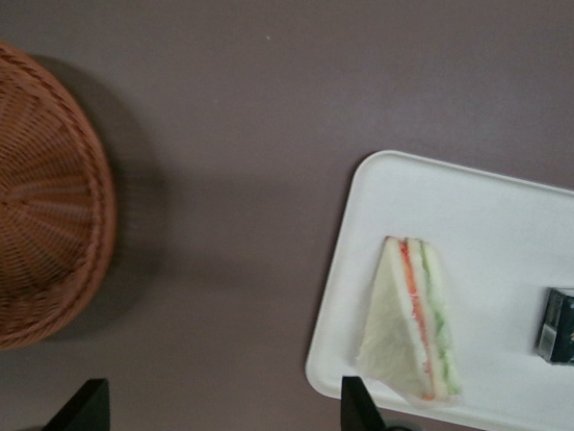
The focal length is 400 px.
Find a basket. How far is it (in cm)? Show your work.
Location: (31, 199)
Endpoints: (31, 59), (31, 343)
Size in pixels = 343 - 59 = 284 px
Real size ≈ 25.8 cm
Distance from the camera = focal length × real size / size in pixels = 400 × 25.8 / 284 = 36.3 cm
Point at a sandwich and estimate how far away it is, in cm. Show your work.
Location: (406, 353)
Endpoints: (409, 238), (409, 396)
Size in pixels = 396 - 238 = 158 px
Real size ≈ 16.1 cm
Distance from the camera = focal length × real size / size in pixels = 400 × 16.1 / 158 = 40.8 cm
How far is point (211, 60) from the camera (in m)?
0.39
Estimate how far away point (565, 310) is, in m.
0.40
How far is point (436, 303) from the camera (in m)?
0.41
